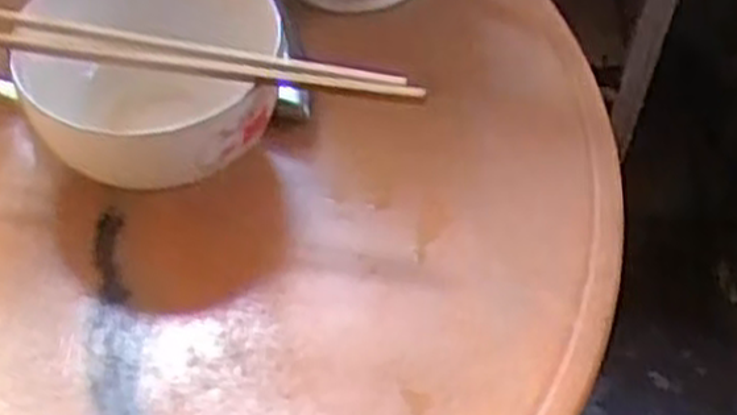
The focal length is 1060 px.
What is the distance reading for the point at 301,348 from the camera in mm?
464

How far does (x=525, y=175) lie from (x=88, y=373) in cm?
22.1

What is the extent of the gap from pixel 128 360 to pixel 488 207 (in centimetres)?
18.1

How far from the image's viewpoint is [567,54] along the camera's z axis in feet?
1.864

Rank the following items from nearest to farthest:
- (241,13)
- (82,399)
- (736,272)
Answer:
(82,399) → (241,13) → (736,272)

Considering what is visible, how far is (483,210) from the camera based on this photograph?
1.660ft

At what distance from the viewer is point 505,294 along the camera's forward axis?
487mm

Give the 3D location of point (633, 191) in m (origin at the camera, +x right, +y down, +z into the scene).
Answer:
(0.285, -0.017, 1.130)

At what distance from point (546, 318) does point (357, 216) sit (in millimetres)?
101

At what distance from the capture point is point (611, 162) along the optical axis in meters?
0.506

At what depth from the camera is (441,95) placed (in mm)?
544

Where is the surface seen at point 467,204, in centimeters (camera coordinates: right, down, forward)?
(4.7, -0.1, 50.6)

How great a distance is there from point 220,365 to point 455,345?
0.103m

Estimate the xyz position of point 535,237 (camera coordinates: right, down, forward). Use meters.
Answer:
(0.079, 0.014, 0.498)

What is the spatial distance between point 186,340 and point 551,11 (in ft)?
0.877

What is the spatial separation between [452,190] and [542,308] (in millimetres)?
71

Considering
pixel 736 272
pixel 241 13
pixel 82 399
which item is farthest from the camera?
pixel 736 272

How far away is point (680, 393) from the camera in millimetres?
1055

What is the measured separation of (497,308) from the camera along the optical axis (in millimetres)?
483

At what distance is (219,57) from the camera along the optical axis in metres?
0.461

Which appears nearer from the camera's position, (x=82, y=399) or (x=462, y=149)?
(x=82, y=399)

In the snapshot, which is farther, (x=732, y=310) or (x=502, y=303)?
(x=732, y=310)
